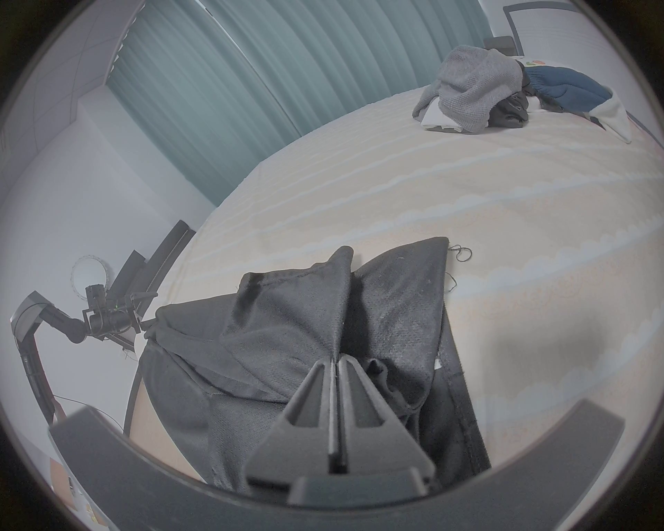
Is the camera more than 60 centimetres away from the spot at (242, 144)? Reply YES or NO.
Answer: YES
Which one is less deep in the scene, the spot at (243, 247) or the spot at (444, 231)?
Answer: spot at (444, 231)
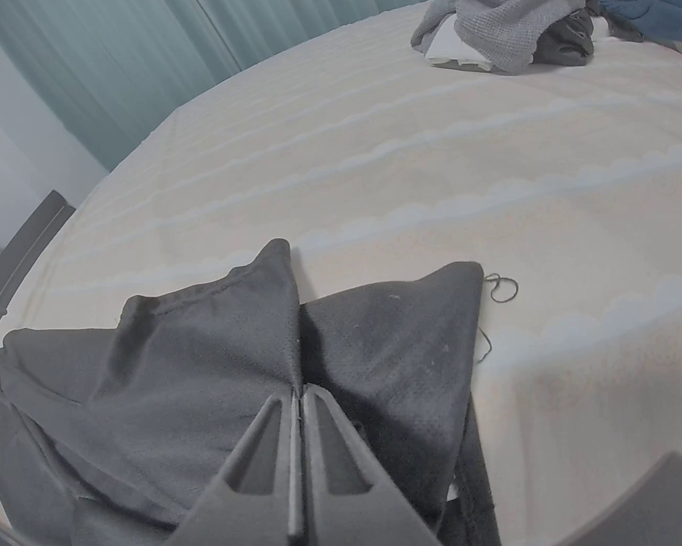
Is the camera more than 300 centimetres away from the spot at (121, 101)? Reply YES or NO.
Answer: NO
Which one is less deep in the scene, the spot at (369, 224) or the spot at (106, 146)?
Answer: spot at (369, 224)
